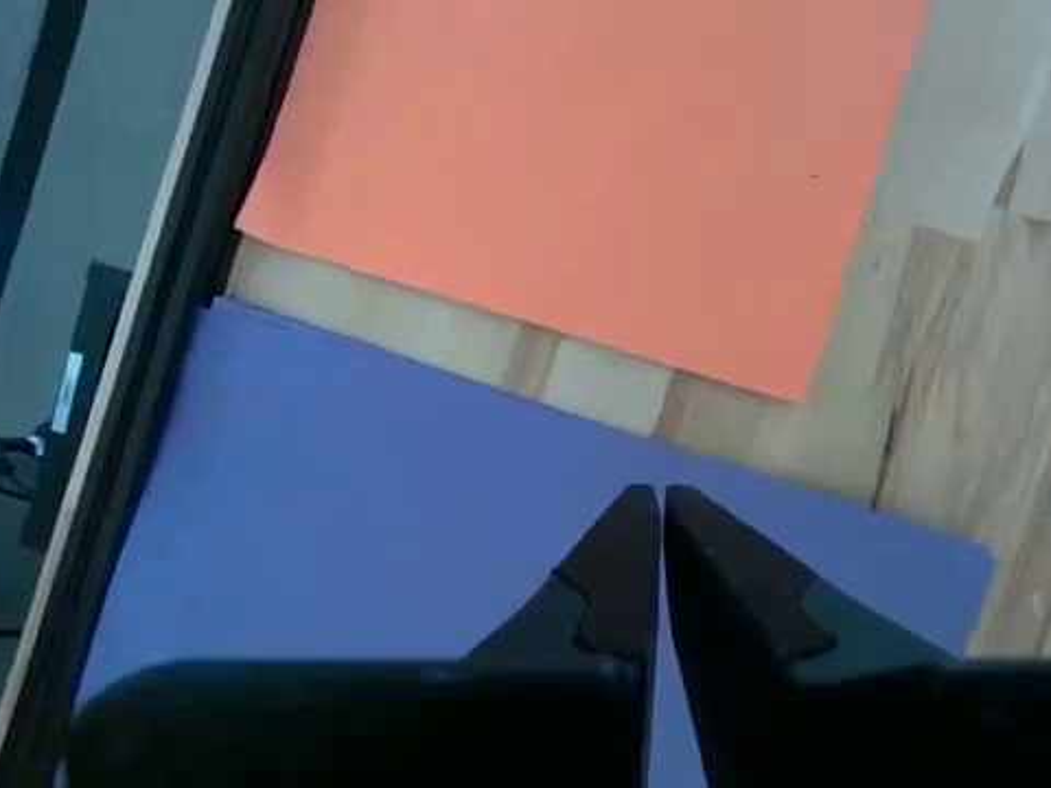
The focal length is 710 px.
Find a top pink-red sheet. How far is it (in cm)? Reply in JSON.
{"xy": [583, 163], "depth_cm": 26.8}
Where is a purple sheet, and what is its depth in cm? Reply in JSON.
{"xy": [373, 495], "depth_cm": 27.4}
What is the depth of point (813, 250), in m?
0.254
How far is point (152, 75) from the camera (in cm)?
106.2
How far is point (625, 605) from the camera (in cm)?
6.6
